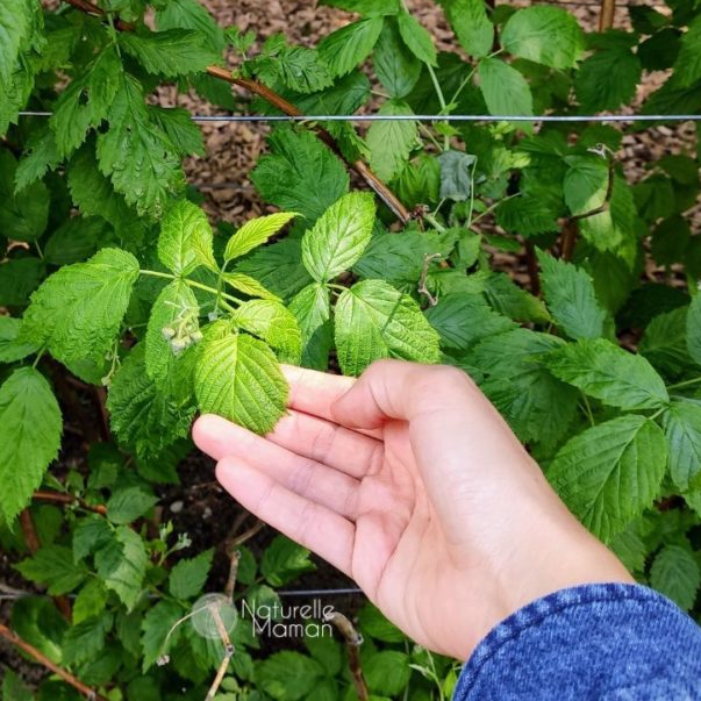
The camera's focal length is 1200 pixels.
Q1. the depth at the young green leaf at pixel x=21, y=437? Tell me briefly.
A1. Depth: 21.3 inches.

